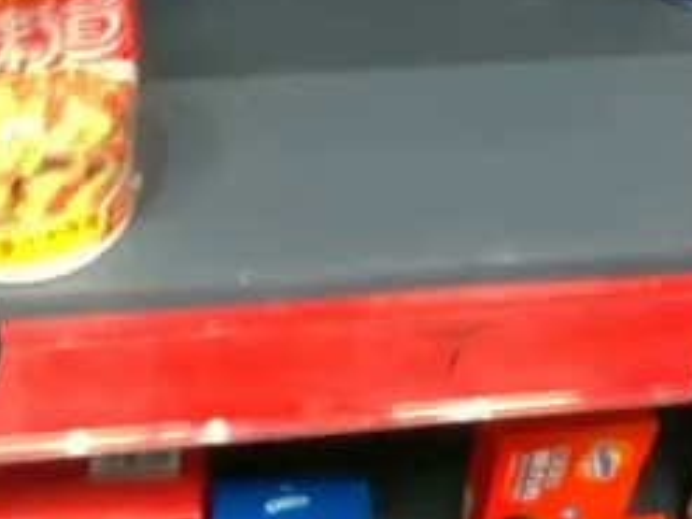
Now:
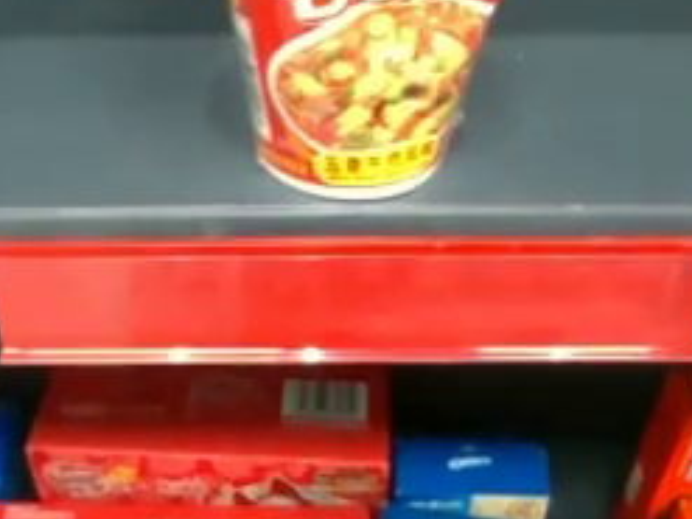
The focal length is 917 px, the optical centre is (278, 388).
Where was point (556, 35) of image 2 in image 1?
[275, 76]
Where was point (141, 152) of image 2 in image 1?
out of view
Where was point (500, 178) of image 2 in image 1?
[181, 244]
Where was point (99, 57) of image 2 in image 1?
out of view
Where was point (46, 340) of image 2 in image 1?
out of view
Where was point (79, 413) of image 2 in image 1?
out of view
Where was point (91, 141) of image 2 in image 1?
out of view
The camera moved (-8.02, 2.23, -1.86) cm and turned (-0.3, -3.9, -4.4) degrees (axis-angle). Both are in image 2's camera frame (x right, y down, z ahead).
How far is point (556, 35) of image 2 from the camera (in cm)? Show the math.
In image 1: (275, 76)
Lens distortion: small
Without the rotation = (275, 76) rotated by (0.3, 3.9, 4.4) degrees = (362, 73)
Disparity in x = 362 - 556 = -194 px
Pixels from centre = 362 - 278 = 84 px
Depth = (focal length * move right - pixels from centre * move ahead) / disparity = (917 * (-8.02) - 84 * (-1.86)) / (-194) = (-7354.34 - (-156.24)) / (-194) = -7198.1 / (-194) = 37.1 cm
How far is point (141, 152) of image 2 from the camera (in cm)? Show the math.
In image 1: out of view, so can't triangulate
Depth ≈ 31.1 cm
